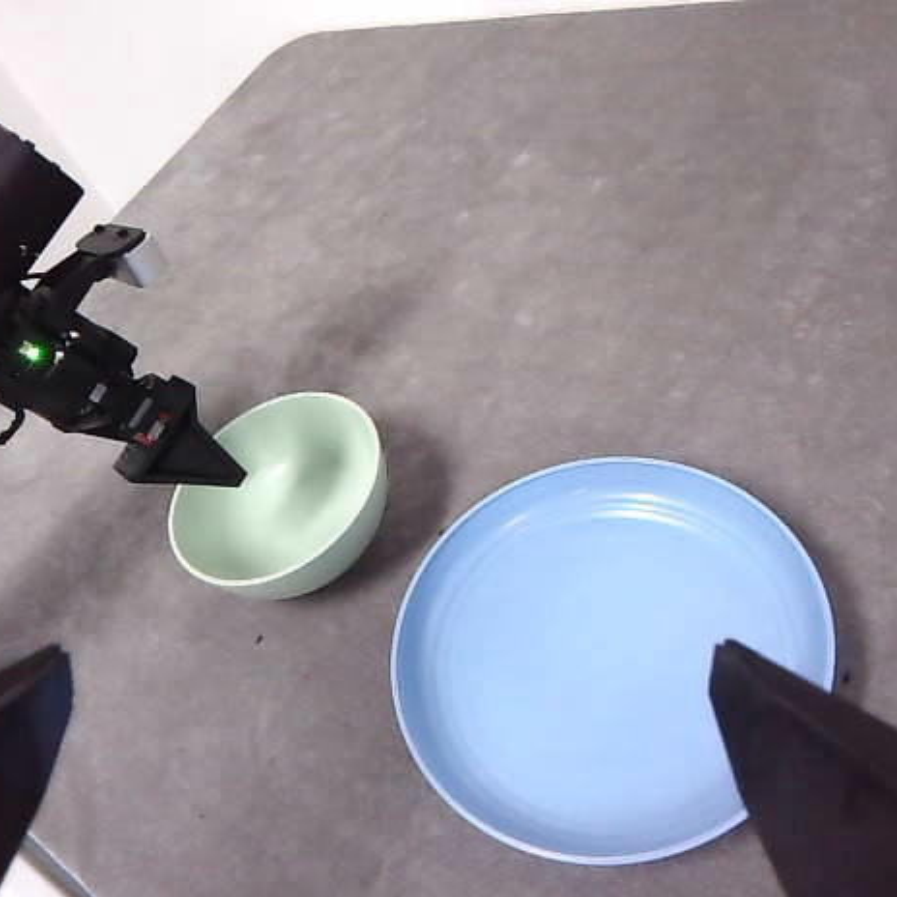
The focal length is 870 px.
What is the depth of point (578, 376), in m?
0.527
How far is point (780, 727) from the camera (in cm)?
10.2
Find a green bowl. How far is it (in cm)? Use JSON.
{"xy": [279, 536], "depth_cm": 53.0}
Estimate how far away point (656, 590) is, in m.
0.422
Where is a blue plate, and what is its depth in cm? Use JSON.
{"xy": [561, 623], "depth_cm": 42.9}
